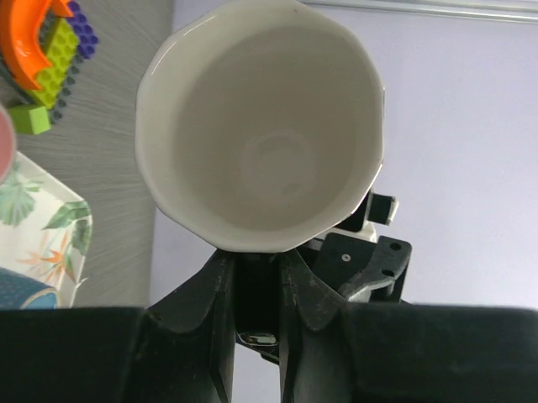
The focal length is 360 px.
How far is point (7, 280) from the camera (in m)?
0.249
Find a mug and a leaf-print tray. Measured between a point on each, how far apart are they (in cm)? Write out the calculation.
Mug: pixel (260, 117), depth ≈ 14.3 cm
Leaf-print tray: pixel (19, 228), depth ≈ 37.4 cm
Gap across the image ≈ 25.7 cm
Depth gap = 37.4 − 14.3 = 23.1 cm
Distance = √(gap across the image² + depth gap²) = √(25.7² + 23.1²) = 34.6 cm
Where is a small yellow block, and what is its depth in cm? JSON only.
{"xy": [61, 41], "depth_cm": 38.5}
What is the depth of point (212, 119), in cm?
13.7
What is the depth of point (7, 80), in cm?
34.1
